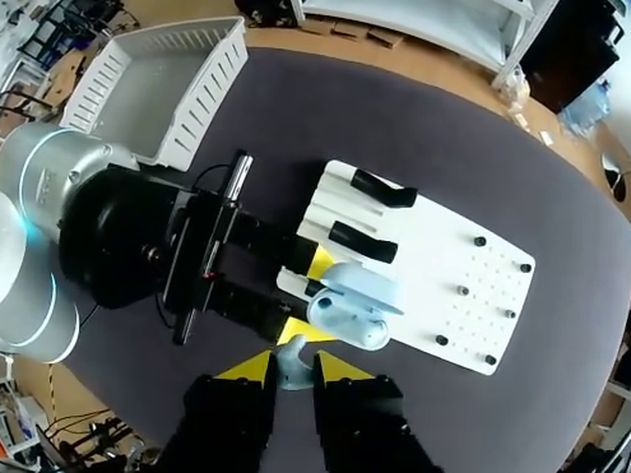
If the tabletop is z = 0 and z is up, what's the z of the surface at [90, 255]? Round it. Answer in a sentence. It's 22 cm up.
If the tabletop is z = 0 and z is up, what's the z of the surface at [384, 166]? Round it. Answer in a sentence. It's 0 cm up.
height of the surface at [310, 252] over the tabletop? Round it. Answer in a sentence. Its height is 15 cm.
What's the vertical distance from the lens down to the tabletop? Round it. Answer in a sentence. It's 30 cm up.
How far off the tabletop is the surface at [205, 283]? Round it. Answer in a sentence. It's 15 cm up.
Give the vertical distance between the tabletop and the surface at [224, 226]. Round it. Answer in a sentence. It's 16 cm up.
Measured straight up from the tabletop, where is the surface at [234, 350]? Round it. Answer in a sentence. It's 0 cm up.
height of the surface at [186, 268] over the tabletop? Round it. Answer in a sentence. Its height is 16 cm.
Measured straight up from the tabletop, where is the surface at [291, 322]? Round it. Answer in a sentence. It's 15 cm up.
